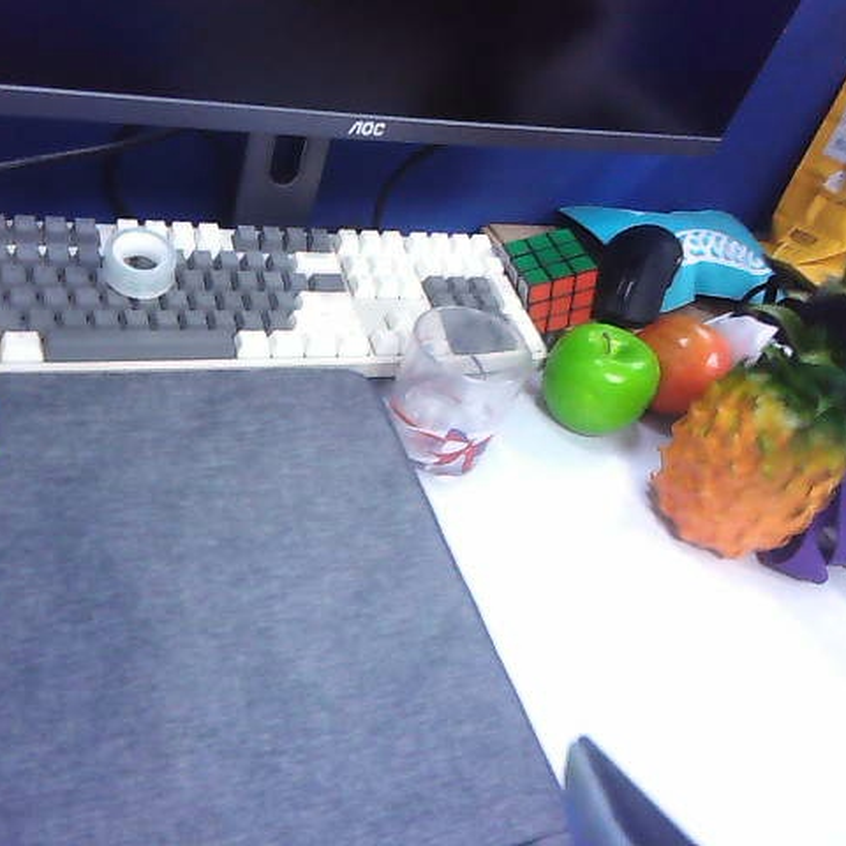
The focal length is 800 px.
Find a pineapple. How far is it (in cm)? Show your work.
Location: (756, 457)
Opposite edges: (696, 543), (838, 335)
Apparent size = √((838 - 696)² + (543 - 335)²) = 252 px
Actual size ≈ 15.8 cm
Depth = focal length × actual size / apparent size = 800 × 15.8 / 252 = 50.2 cm
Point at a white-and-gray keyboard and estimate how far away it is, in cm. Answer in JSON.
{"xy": [13, 298], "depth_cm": 49.2}
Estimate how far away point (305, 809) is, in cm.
33.3
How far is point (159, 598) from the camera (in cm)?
38.6
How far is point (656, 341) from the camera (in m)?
0.613
